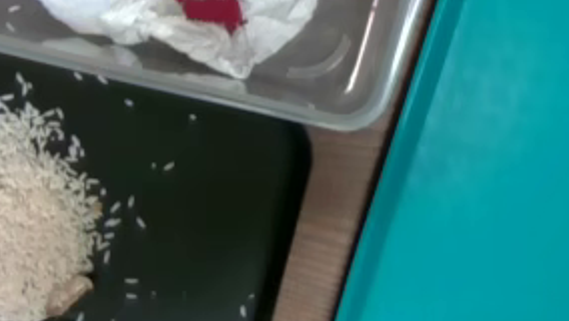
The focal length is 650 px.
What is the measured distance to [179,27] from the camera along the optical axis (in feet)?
1.139

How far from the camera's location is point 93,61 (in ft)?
0.928

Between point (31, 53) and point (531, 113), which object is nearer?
point (31, 53)

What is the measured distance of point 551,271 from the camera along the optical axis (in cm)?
38.2

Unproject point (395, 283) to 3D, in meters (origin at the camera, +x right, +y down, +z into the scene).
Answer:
(0.067, 0.073, 0.388)

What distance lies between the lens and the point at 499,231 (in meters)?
0.381

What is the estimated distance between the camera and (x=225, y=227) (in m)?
0.389

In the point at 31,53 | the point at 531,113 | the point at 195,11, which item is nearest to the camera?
the point at 31,53

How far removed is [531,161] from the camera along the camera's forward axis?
0.375 metres

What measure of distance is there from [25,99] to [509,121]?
27.4 centimetres

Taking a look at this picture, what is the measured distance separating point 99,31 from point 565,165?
0.277 meters

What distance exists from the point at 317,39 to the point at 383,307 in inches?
6.42

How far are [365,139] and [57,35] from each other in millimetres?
177

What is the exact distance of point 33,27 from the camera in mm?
373

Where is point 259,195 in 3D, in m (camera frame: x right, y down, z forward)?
(-0.013, 0.020, 0.386)

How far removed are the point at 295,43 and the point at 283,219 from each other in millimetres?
102

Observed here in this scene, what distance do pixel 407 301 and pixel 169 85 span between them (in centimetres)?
20.1

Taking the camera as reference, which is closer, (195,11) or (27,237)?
(195,11)

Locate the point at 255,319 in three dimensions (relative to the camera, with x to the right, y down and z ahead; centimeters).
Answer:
(-1.5, 9.2, 39.3)

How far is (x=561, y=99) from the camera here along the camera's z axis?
36.9cm

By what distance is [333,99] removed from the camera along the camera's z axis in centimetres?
37.3

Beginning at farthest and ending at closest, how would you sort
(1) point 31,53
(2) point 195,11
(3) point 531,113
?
(3) point 531,113 → (2) point 195,11 → (1) point 31,53
